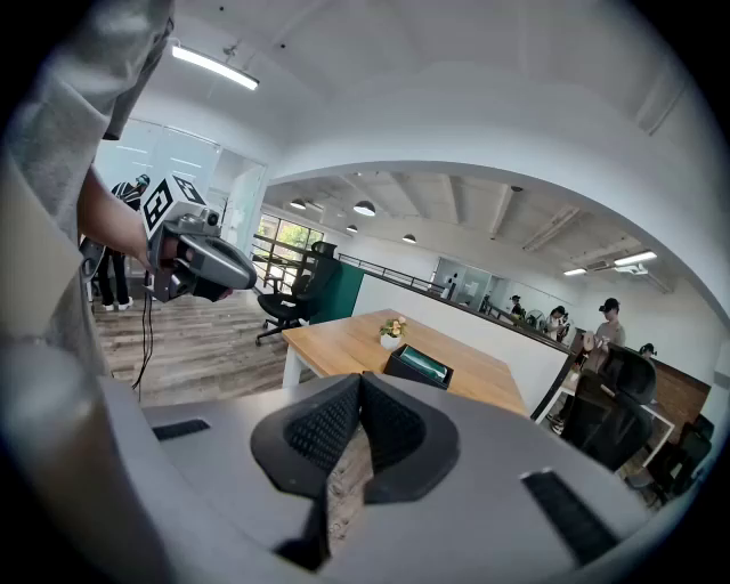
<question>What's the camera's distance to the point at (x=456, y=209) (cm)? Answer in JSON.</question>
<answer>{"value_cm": 499.6}</answer>
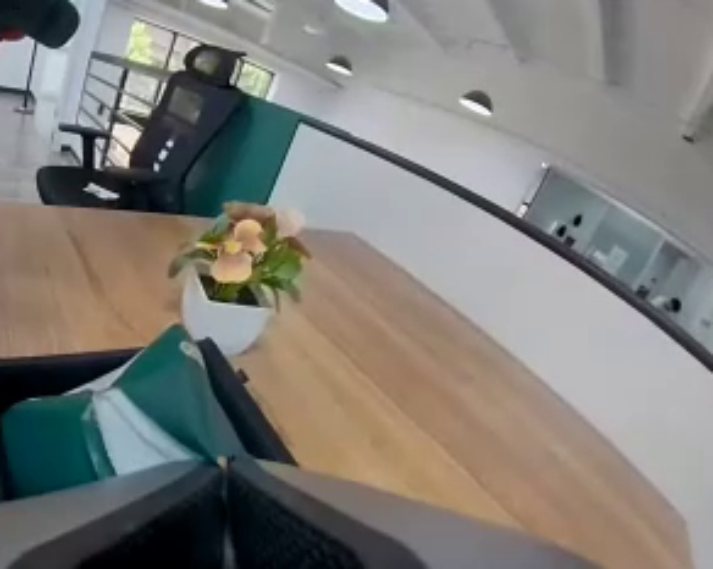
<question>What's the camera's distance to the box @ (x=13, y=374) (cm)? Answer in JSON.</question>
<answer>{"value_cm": 10.9}</answer>
